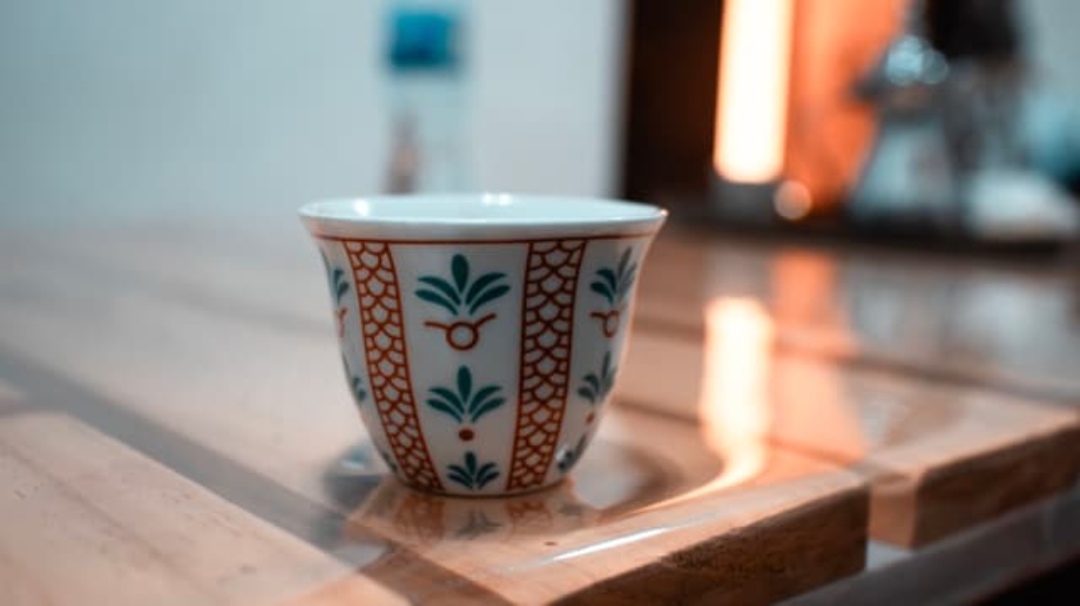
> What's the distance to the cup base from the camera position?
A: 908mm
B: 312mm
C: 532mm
B
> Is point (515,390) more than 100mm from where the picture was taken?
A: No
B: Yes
B
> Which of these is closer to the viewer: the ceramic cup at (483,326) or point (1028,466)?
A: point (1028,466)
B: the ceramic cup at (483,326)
B
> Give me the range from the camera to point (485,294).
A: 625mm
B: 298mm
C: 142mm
B
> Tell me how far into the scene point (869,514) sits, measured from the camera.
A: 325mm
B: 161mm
A
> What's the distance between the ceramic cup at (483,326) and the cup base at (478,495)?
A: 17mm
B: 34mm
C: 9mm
B
